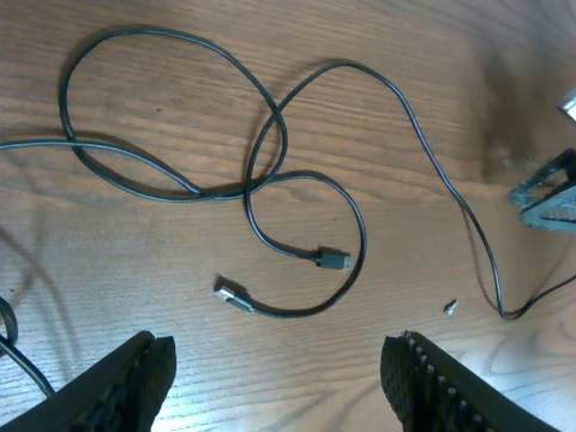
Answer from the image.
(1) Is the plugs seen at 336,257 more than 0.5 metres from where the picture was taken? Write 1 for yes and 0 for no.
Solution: 0
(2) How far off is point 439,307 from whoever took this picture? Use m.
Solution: 0.44 metres
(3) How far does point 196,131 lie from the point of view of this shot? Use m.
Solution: 0.30 metres
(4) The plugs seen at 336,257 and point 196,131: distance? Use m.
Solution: 0.17 metres
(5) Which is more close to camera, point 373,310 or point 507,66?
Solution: point 373,310
